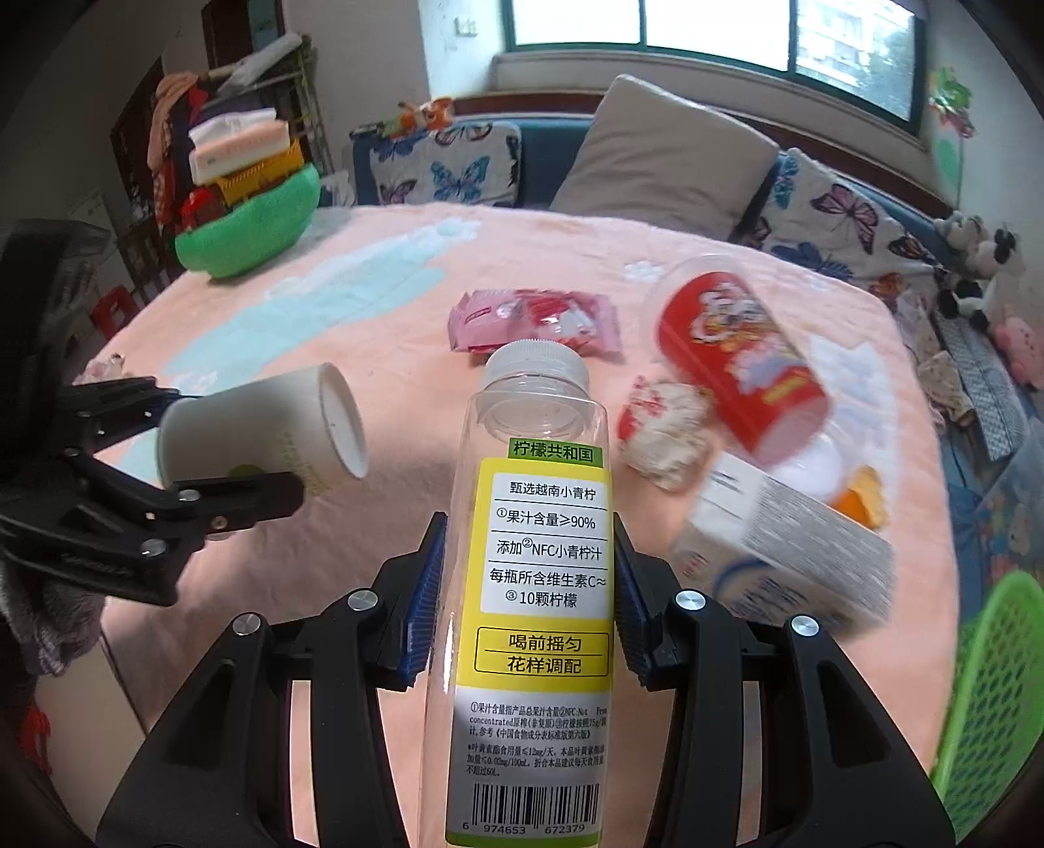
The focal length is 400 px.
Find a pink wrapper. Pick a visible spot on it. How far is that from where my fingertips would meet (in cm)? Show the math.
Where the fingertips would meet: at (528, 531), depth ~ 12.9 cm
Pink wrapper: at (487, 319), depth ~ 28.2 cm
Forward = object depth - fingertip depth = 28.2 - 12.9 = 15.3 cm
Right of the fingertips ~ -2.8 cm
Down from the fingertips ~ -10.9 cm
Total distance = sqrt(forward**2 + right**2 + down**2) = sqrt(15.3**2 + (-2.8)**2 + (-10.9)**2) = 19.0 cm
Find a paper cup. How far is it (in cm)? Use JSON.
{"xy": [299, 422], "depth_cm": 13.3}
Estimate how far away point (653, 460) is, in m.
0.194
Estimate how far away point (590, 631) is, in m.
0.084
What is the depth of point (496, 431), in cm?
11.5
